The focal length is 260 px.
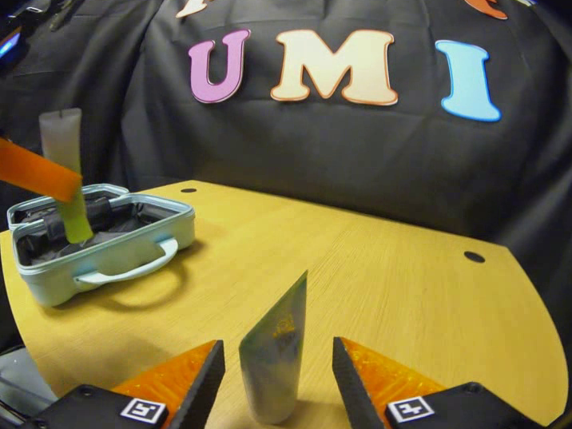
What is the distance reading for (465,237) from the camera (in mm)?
613

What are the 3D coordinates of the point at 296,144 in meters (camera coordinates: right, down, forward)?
(0.034, -0.242, 0.755)

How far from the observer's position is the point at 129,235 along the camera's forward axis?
0.33 meters

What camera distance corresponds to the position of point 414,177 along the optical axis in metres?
0.66

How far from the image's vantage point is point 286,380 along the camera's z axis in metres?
0.14

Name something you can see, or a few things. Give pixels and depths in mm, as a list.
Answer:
- open pale blue suitcase (105, 244): 299 mm
- wooden table (409, 295): 358 mm

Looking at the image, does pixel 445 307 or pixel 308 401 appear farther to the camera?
pixel 445 307

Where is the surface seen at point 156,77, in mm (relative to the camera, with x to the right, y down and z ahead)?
(-556, -695, 858)

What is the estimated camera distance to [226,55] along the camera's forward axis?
0.72 m

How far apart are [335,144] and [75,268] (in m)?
0.71

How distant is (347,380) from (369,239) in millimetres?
498

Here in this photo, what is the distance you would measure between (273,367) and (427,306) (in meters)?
0.31

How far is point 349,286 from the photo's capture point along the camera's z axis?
38.4 cm

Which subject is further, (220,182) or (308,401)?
(220,182)

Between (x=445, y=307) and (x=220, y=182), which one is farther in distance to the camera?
(x=220, y=182)

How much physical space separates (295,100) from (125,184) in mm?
889

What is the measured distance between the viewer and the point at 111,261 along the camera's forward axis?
0.31m

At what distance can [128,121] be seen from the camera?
3.142ft
